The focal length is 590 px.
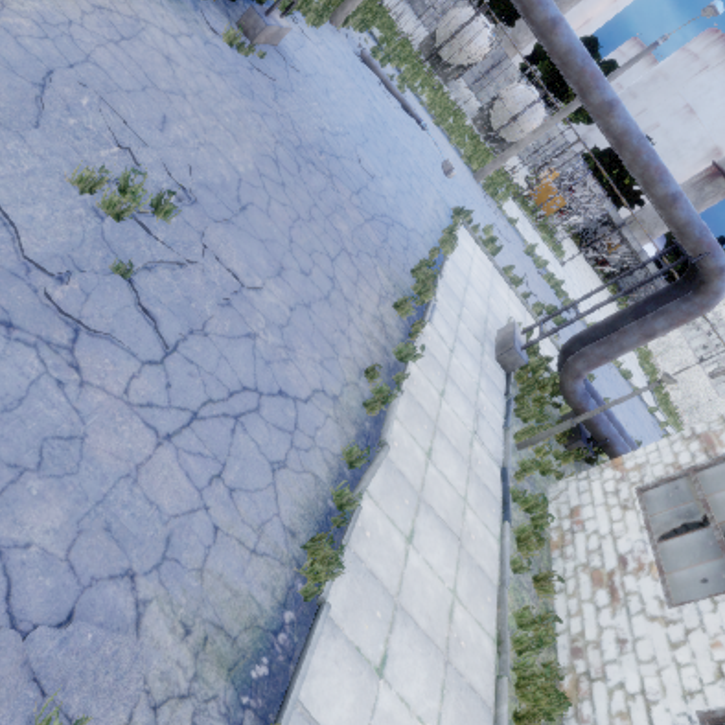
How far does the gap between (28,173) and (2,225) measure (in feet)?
2.76

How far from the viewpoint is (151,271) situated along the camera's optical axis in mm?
6675

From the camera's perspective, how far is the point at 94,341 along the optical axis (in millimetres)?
5506

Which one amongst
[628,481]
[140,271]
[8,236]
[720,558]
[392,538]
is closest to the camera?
[8,236]

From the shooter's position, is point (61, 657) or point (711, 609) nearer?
point (61, 657)

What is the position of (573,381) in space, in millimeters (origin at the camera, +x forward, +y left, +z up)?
(15506, -5213, -443)

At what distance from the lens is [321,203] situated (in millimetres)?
11822

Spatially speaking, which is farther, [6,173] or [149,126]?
[149,126]

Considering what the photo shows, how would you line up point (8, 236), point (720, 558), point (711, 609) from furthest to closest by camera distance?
point (720, 558) → point (711, 609) → point (8, 236)

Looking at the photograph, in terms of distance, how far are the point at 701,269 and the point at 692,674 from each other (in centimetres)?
876

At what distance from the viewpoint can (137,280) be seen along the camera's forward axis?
6398 millimetres

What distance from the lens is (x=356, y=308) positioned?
34.8ft

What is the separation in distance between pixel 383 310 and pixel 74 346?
704cm

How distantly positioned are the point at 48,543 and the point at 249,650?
2.05 metres

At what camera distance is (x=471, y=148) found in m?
30.5

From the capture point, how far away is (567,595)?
35.5ft

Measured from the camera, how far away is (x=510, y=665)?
8659 mm

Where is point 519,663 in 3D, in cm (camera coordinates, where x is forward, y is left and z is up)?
(869, -215, -419)

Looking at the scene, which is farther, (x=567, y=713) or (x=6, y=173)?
(x=567, y=713)

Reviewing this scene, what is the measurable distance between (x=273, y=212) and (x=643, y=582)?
8.54m

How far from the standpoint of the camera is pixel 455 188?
23.4m

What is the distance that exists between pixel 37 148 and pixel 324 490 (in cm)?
514

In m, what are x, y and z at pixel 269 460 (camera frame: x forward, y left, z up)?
(6.70, 1.09, -1.11)
